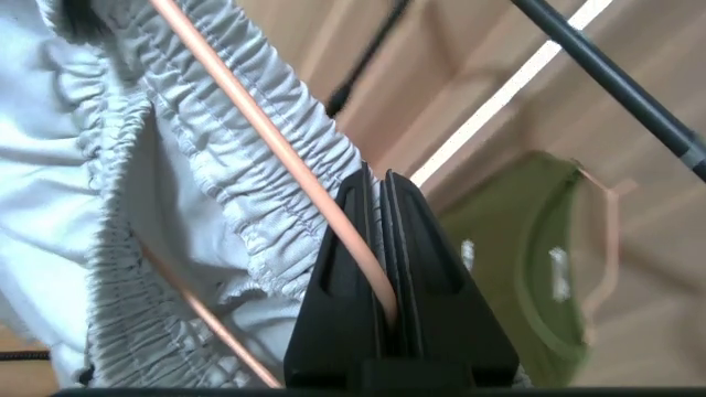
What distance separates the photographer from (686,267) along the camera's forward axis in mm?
492

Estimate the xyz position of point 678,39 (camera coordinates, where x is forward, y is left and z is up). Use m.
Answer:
(0.429, -0.397, 0.194)

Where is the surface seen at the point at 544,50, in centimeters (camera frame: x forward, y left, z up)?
(52.5, -28.7, 22.1)

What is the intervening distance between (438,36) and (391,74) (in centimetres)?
12.4

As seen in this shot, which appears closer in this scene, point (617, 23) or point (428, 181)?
point (617, 23)

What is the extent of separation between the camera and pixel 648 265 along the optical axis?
51.7cm

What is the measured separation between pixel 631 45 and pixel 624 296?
14.42 inches

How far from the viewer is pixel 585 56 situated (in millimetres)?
358

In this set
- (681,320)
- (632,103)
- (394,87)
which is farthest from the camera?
(394,87)

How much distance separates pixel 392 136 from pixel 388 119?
0.03m

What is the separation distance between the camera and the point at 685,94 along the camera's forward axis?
0.44 meters

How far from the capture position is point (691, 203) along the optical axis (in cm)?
46.3

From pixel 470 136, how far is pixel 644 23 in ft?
0.89

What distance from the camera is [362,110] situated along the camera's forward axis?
0.80 meters

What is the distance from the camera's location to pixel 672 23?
428 millimetres

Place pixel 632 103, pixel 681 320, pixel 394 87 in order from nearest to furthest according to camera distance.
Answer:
1. pixel 632 103
2. pixel 681 320
3. pixel 394 87

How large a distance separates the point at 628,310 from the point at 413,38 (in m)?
0.58

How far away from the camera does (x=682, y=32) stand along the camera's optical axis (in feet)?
1.40

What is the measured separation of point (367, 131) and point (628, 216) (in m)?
0.49

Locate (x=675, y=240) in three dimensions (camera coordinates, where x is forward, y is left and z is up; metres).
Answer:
(0.487, -0.447, -0.056)

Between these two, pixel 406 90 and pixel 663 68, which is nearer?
pixel 663 68

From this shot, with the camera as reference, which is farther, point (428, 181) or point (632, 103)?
point (428, 181)

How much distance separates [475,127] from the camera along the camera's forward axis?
62.7cm
